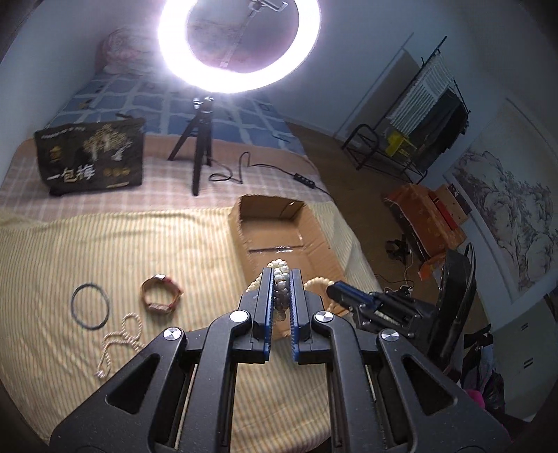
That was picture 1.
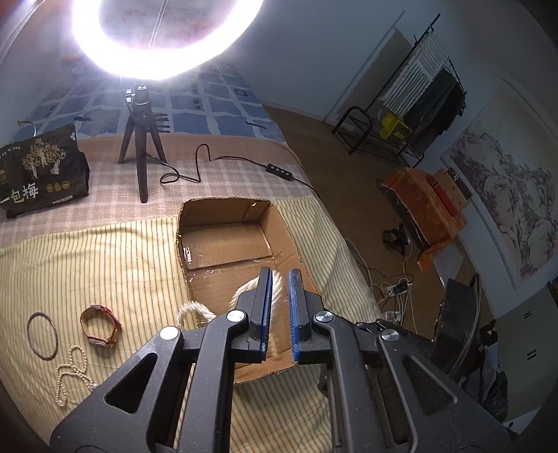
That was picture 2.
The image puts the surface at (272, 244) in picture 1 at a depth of 435mm.
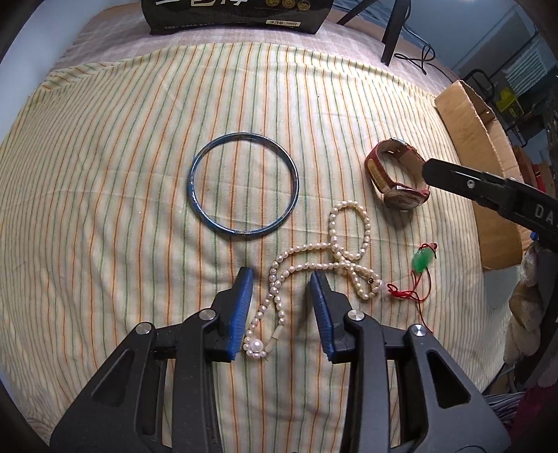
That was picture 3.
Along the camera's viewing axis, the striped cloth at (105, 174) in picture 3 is 108mm out.
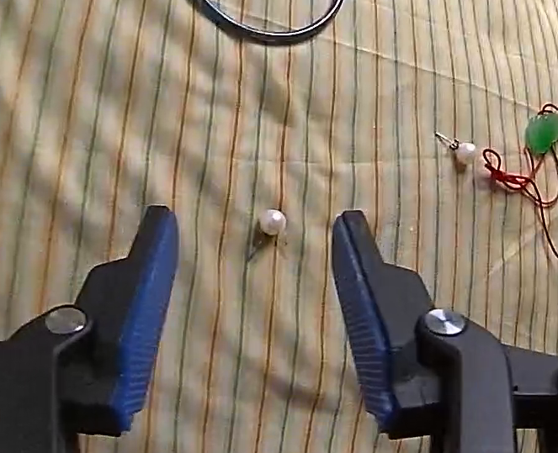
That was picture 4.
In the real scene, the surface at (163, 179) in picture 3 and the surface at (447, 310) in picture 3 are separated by 255mm, point to point.
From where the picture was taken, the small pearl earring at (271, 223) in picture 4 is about 168mm away.
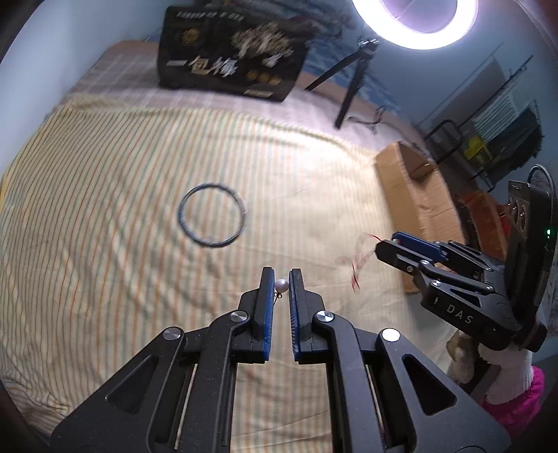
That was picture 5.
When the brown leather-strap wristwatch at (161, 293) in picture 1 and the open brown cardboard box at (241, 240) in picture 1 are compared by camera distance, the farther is the open brown cardboard box.
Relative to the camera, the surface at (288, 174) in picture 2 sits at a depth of 548mm.
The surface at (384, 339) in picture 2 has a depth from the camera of 61mm.
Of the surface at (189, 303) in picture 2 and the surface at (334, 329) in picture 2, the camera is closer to the surface at (334, 329) in picture 2.
